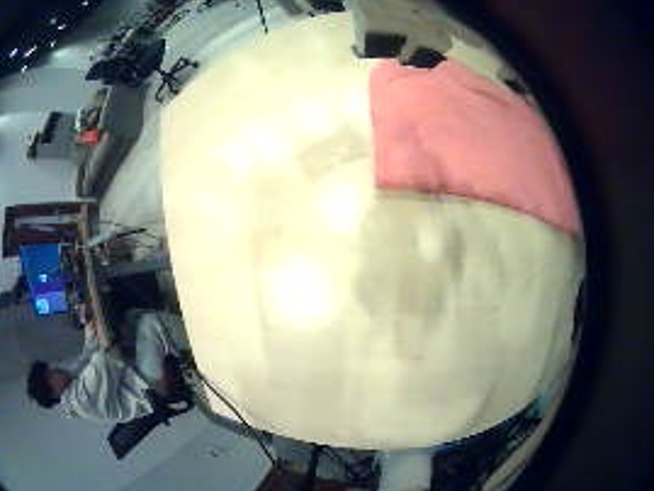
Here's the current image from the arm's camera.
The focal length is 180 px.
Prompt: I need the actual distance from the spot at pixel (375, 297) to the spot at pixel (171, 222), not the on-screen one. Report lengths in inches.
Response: They're about 14.4 inches apart.

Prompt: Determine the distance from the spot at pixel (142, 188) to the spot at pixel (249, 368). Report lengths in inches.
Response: Approximately 93.1 inches.

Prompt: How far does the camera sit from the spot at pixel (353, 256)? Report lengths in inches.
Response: I'd say 8.2 inches.

